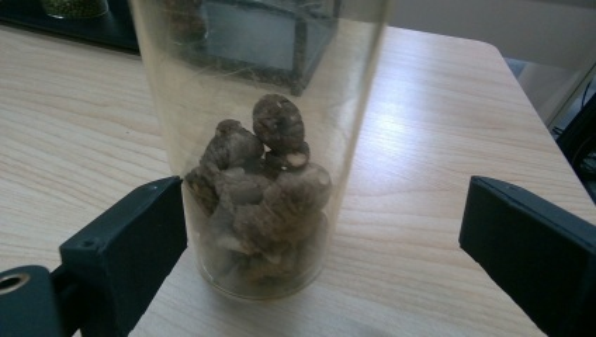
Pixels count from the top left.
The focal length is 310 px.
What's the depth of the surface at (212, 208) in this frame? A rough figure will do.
Estimated at 10 centimeters.
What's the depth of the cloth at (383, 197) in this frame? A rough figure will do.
I can't tell, because I don't see any cloth.
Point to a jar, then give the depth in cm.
(260, 176), 9 centimeters
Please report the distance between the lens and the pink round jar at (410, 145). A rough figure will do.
I'd need a view that shows the pink round jar, and this one doesn't.
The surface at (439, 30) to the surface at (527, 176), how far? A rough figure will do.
Straight line: 143 centimeters.
